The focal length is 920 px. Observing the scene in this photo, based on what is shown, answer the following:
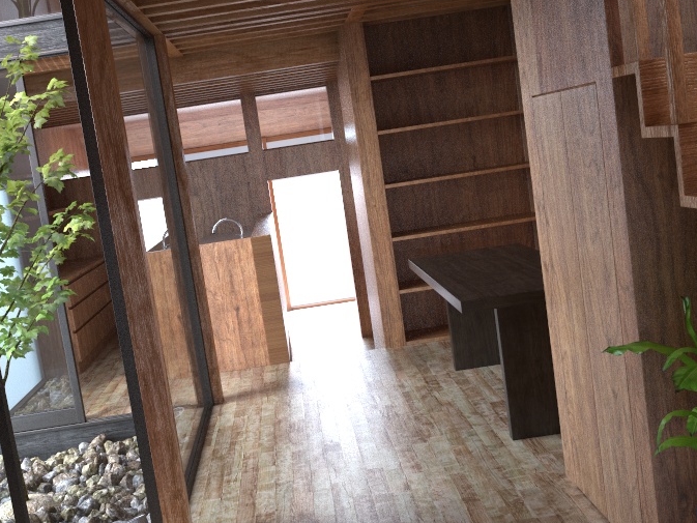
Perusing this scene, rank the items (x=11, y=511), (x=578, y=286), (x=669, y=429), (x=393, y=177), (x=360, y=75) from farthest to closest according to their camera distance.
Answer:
(x=393, y=177)
(x=360, y=75)
(x=11, y=511)
(x=578, y=286)
(x=669, y=429)

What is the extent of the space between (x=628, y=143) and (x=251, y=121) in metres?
6.42

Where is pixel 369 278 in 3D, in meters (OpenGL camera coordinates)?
(0.16, -0.13, -7.14)

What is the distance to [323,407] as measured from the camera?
534cm

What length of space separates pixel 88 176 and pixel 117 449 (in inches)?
163

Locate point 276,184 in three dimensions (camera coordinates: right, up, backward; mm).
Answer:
(-883, 931, -11121)

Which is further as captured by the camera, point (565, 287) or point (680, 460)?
point (565, 287)

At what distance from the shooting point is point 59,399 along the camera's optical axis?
18.6 feet

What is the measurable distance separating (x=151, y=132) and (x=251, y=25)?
1191 millimetres

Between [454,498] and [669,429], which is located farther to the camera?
[454,498]

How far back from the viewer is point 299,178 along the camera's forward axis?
11.1 metres

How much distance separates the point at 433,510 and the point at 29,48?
121 inches

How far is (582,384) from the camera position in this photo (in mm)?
3455

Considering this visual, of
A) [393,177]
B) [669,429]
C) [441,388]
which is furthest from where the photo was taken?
[393,177]

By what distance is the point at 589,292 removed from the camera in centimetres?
321

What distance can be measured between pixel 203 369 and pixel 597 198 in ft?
10.7

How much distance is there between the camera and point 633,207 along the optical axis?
2.76 meters

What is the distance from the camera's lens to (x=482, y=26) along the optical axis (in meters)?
6.79

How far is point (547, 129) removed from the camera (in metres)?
3.41

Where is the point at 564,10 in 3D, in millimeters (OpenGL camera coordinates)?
(699, 812, -3027)

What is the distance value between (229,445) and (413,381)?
132 centimetres

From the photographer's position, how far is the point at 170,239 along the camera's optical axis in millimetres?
5028
